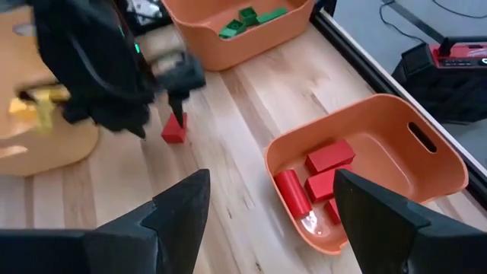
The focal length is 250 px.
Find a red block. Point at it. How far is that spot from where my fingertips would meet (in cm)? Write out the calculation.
Where the fingertips would meet: pixel (270, 180), depth ≈ 10.9 cm
Red block: pixel (173, 134), depth ≈ 39.0 cm
Forward = object depth - fingertip depth = 39.0 - 10.9 = 28.1 cm
Right of the fingertips ≈ -12.7 cm
Down from the fingertips ≈ -2.5 cm
Distance = √(forward² + right² + down²) = √(28.1² + (-12.7)² + (-2.5)²) = 30.9 cm
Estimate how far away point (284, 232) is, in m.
0.33
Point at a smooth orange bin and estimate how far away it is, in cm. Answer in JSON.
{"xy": [416, 167], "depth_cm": 33.0}
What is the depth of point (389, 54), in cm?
159.6
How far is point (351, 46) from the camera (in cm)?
45.6
